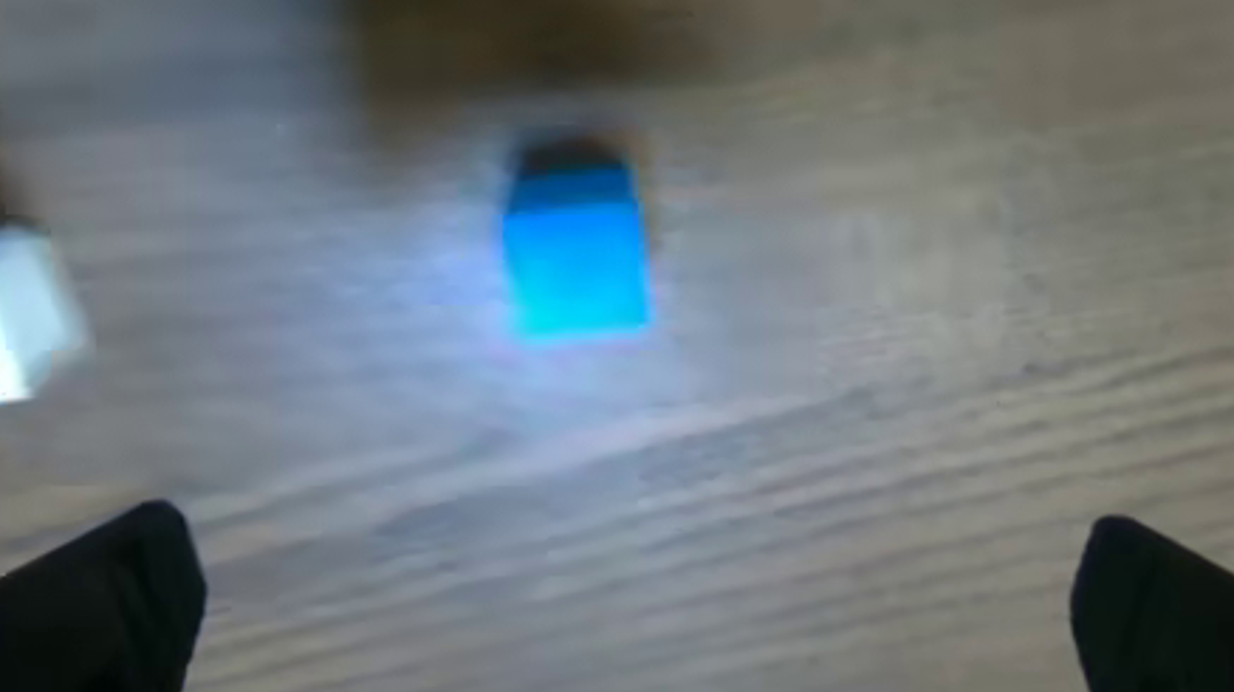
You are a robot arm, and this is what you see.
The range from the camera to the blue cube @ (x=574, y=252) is 17.0 centimeters.
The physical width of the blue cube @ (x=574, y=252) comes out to 2.6 centimeters.
